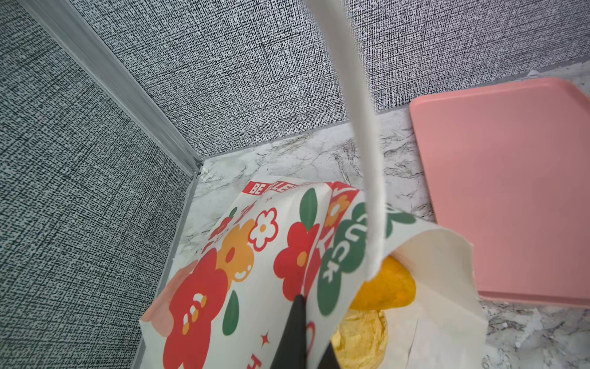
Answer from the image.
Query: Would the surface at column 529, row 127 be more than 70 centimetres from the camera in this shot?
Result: No.
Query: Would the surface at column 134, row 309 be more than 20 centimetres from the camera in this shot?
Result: Yes.
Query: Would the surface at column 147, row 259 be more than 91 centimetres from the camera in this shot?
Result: No.
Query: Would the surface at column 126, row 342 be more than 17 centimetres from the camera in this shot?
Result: Yes.
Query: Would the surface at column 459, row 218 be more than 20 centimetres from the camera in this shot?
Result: Yes.
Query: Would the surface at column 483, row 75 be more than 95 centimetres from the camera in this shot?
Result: No.
